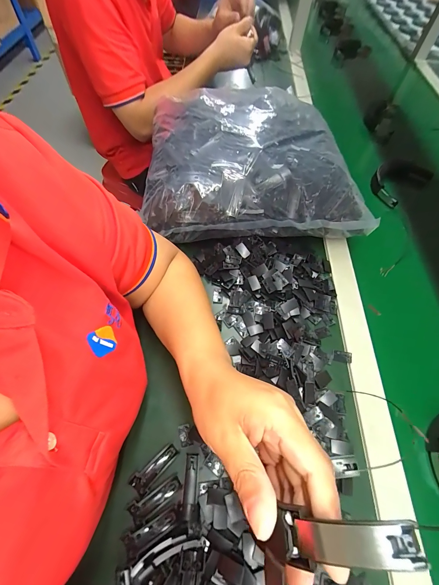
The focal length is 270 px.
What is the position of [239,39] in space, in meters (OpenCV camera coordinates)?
(0.049, -0.622, 0.652)

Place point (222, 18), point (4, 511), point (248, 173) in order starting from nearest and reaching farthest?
1. point (4, 511)
2. point (248, 173)
3. point (222, 18)

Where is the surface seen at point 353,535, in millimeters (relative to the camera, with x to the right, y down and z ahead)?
(62, 111, 122)

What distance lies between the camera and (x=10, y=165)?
16.5 centimetres

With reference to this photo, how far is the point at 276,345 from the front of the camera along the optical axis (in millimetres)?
381

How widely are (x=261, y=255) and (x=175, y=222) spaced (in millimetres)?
150

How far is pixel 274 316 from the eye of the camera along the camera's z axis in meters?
0.399

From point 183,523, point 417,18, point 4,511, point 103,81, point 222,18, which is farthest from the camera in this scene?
point 417,18

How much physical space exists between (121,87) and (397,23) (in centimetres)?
146.3

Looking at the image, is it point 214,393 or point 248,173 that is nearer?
point 214,393

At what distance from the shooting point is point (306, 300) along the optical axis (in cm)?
40.9

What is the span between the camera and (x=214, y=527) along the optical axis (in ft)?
0.921

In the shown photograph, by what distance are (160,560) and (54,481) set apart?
0.159 m

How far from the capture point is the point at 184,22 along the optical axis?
0.860 m

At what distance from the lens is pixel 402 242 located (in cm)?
50.7

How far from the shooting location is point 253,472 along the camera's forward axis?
0.153 metres

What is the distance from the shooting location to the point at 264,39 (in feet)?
2.861

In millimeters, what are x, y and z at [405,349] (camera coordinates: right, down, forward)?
(352, 109, 503)

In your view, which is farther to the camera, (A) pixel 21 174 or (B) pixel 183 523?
(B) pixel 183 523

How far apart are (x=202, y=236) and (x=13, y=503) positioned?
0.380 m

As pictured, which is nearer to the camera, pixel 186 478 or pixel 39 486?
pixel 39 486

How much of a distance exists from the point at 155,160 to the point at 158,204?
0.272 ft

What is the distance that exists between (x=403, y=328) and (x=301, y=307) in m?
0.248
